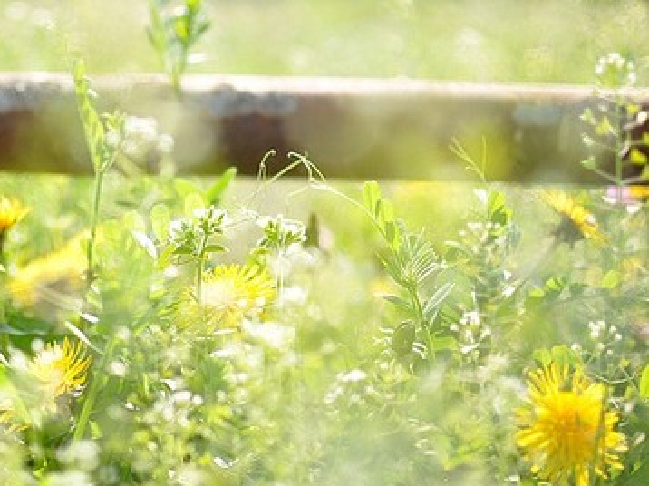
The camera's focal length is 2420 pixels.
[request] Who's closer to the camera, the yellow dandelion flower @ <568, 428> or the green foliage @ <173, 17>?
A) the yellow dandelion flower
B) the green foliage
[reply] A
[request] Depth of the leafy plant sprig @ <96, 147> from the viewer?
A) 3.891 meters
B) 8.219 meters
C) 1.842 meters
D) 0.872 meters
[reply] D
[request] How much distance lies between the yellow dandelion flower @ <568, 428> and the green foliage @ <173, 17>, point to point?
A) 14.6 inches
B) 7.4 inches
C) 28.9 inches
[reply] A
